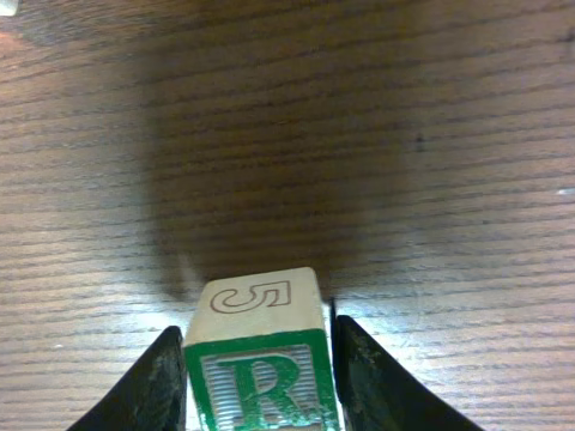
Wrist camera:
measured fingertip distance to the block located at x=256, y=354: 0.6 inches
